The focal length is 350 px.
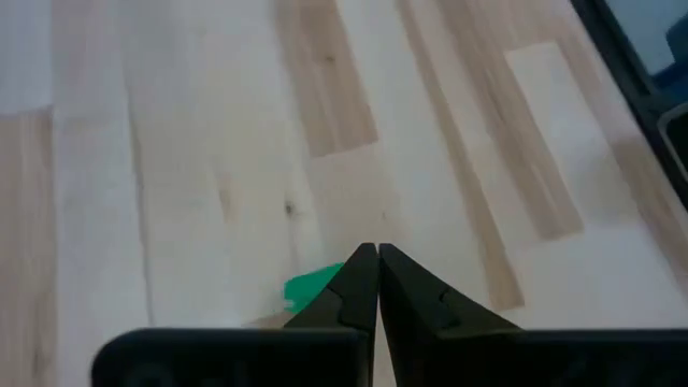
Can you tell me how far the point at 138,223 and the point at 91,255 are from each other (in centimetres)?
2.7

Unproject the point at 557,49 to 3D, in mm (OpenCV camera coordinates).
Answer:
(126, -88, 207)

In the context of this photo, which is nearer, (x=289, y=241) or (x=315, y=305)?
(x=315, y=305)

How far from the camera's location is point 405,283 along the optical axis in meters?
0.08

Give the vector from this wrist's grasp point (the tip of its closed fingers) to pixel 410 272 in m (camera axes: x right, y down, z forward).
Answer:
(0.005, -0.001, -0.027)

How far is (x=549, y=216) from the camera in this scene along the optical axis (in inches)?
7.04

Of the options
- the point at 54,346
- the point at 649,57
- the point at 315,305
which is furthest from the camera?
the point at 649,57

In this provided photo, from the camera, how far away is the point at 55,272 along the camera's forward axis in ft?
0.57

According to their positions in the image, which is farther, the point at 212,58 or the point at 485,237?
the point at 212,58

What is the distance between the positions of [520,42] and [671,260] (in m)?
0.14

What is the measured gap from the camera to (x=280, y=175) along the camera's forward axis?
18.6cm

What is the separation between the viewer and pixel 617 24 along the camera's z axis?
0.21 m

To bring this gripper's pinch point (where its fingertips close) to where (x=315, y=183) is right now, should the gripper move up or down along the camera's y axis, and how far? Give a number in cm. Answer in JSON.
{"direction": "up", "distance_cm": 2.6}

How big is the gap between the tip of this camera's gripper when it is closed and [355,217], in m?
0.07

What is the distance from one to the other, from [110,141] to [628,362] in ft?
0.75

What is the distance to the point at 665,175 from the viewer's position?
0.604ft

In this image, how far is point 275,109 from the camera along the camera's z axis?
0.20 meters

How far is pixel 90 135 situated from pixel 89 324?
101mm

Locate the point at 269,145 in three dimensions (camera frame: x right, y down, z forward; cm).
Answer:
(-4.2, -2.8, 19.1)

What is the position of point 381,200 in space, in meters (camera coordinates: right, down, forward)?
(0.018, 0.002, 0.182)

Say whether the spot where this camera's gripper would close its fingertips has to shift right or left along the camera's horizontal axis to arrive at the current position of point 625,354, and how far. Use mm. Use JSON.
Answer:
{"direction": "right", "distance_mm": 19}

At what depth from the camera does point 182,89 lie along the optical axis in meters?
0.20

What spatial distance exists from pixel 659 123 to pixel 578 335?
20.3cm

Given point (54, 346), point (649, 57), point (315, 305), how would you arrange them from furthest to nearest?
point (649, 57), point (54, 346), point (315, 305)

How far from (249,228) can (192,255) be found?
0.102 feet

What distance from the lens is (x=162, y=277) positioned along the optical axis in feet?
0.56
